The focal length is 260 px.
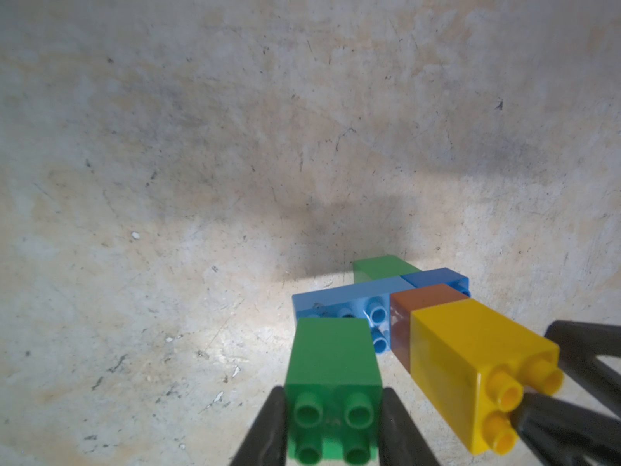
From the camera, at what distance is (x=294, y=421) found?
7.5 centimetres

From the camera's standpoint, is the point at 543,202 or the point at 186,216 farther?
the point at 543,202

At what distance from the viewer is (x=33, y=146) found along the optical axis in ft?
0.461

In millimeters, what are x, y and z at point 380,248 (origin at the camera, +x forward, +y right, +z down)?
(184, 51, 11)

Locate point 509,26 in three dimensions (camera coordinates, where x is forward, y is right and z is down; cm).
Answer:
(17.4, 13.4, -13.0)

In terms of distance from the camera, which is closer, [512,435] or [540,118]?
[512,435]

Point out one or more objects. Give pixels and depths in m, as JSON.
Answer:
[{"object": "green brick", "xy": [331, 354], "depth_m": 0.085}]

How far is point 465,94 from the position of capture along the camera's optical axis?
177 mm

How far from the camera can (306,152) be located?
164 millimetres

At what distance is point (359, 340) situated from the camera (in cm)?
9.1

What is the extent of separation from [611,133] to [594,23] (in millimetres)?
81

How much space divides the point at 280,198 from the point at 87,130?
0.102m

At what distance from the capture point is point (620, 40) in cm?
19.2

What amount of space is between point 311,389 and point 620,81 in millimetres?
317

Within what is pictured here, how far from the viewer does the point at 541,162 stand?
0.198 metres

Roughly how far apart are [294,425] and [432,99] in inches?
7.43

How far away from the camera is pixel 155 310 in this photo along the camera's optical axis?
0.164 metres
